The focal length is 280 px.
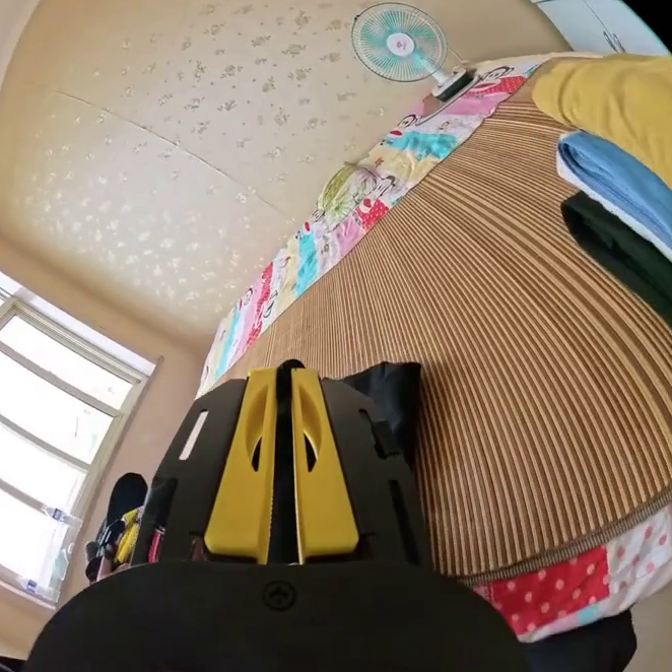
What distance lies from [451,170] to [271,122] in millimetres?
1077

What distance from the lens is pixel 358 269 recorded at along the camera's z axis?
769 millimetres

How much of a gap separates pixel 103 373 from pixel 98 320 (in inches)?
16.56

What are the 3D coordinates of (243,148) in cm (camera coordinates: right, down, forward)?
(-44.3, -102.3, 131.2)

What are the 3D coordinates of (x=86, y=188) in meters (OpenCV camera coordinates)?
(-1.538, -1.056, 1.263)

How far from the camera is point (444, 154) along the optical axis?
727mm

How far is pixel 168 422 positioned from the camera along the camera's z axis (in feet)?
5.42

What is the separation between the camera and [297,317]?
90.3cm

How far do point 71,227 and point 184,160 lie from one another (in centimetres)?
104.0

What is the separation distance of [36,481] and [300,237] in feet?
7.13

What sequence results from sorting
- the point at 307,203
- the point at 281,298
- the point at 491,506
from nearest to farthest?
the point at 491,506, the point at 281,298, the point at 307,203

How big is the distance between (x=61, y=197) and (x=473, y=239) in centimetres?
236.2

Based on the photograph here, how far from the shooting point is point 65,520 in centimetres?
89.8

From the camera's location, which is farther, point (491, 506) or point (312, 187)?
point (312, 187)

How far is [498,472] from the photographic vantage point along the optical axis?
9.41 inches

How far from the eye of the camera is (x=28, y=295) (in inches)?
53.25

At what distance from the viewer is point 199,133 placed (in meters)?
1.22

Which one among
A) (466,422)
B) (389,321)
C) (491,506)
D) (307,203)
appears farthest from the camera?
(307,203)

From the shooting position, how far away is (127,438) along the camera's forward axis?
142.8 centimetres

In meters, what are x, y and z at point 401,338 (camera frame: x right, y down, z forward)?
(0.110, 0.003, 0.478)

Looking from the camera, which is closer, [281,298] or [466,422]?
[466,422]

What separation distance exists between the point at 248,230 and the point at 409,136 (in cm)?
103.1

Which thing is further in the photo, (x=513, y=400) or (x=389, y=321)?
(x=389, y=321)
